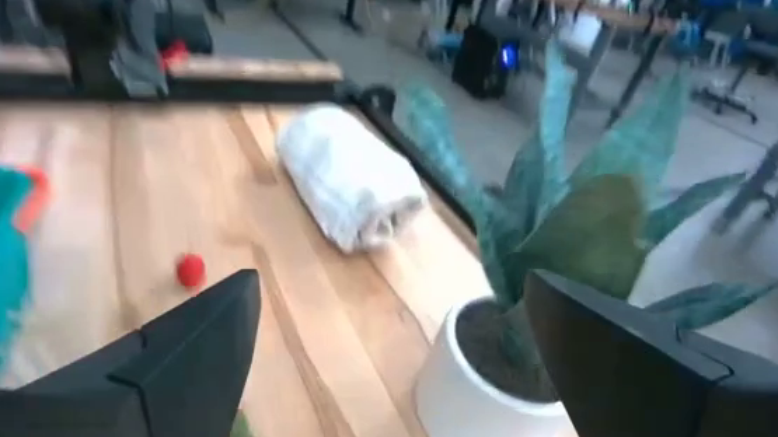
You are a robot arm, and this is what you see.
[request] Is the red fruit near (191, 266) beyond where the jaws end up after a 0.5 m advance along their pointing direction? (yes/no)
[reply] No
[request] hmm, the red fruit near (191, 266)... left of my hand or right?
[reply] Left
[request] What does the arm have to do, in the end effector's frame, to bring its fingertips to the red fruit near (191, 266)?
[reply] 0.148 m to the left / 0.114 m down / 0.230 m forward
